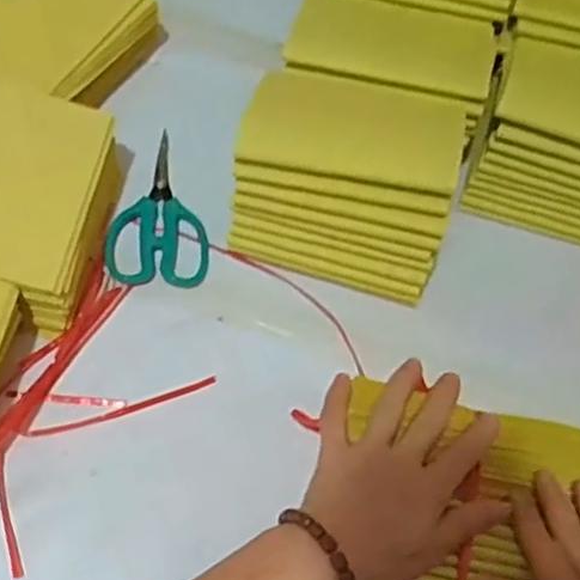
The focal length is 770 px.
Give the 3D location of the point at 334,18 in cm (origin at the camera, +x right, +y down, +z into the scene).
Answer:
(3.4, -21.8, 67.6)

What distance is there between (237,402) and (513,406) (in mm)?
262

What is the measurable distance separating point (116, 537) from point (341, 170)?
1.009 ft

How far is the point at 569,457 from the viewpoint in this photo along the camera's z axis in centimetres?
46.0

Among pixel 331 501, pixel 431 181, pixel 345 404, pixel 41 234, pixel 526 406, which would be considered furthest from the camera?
pixel 526 406

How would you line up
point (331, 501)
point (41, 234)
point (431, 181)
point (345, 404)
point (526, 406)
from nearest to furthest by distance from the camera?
1. point (331, 501)
2. point (345, 404)
3. point (431, 181)
4. point (41, 234)
5. point (526, 406)

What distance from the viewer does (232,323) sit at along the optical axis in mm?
611

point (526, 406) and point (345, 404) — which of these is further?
point (526, 406)

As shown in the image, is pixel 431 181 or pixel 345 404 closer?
pixel 345 404

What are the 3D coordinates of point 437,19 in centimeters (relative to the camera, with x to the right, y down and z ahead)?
(12.1, -22.1, 69.8)

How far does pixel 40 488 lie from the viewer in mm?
528

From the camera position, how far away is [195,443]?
0.560 metres

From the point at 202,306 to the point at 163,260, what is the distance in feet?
0.177

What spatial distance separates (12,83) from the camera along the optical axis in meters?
0.616

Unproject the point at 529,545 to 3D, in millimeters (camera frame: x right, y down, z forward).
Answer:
(132, 143, 416)

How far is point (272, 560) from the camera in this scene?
369mm

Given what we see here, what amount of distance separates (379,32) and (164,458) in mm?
392

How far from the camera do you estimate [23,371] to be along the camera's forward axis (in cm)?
56.7

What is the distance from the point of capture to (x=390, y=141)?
0.589 meters

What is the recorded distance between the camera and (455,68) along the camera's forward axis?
26.08 inches

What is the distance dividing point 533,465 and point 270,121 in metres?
0.312

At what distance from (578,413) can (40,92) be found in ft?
1.694

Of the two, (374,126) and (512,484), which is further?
(374,126)
